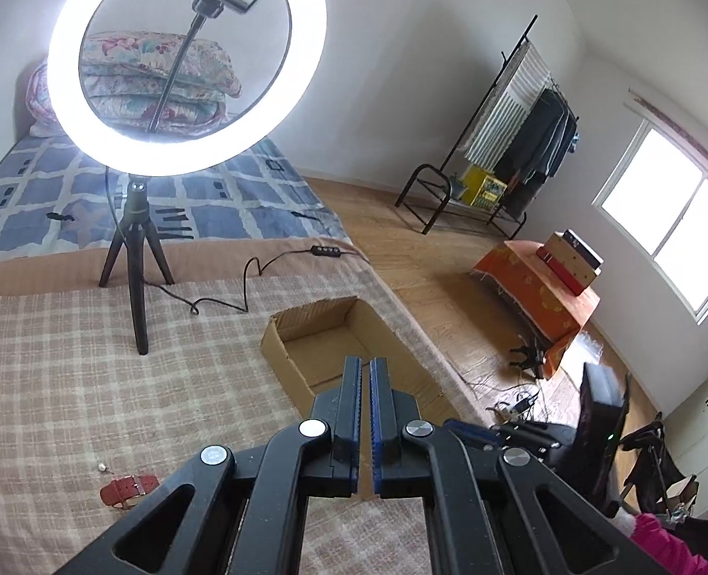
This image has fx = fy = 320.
Which one is more in the foreground, point (135, 164) or point (320, 207)?
A. point (320, 207)
B. point (135, 164)

B. point (135, 164)

Guess how far point (559, 286) is from the lens.
A. 155.8 centimetres
B. 660.3 centimetres
C. 320.8 centimetres

A. 155.8 centimetres

Work out how far point (320, 207) is from point (407, 266).
A. 54.2 centimetres
B. 77.6 centimetres

B. 77.6 centimetres

How much distance lies between point (559, 286) and point (135, 164), point to point?
A. 422.3 centimetres
B. 193.4 centimetres

B. 193.4 centimetres

Find the depth of point (407, 266).
A. 153.9 centimetres
B. 82.4 centimetres
C. 44.1 centimetres

A. 153.9 centimetres

